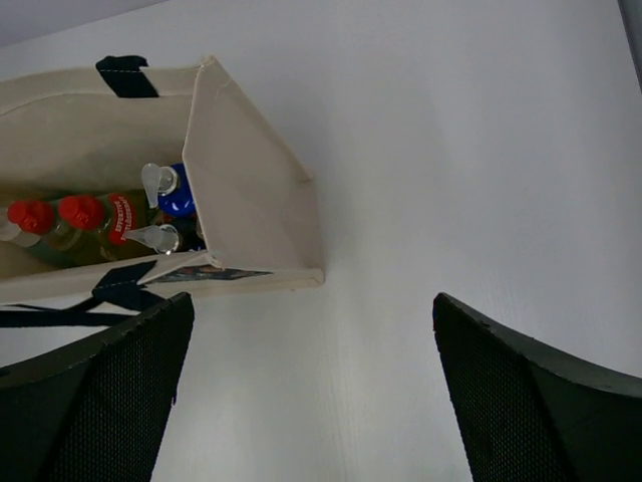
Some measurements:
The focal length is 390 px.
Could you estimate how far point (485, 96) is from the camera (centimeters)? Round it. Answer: Estimated at 48 cm.
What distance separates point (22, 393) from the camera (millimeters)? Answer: Maybe 63 mm.
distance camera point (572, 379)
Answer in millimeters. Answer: Maybe 73 mm.
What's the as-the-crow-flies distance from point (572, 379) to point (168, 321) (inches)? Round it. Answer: I'd say 4 in.
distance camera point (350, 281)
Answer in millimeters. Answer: Roughly 479 mm.
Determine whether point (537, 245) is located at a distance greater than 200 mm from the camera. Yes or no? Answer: yes
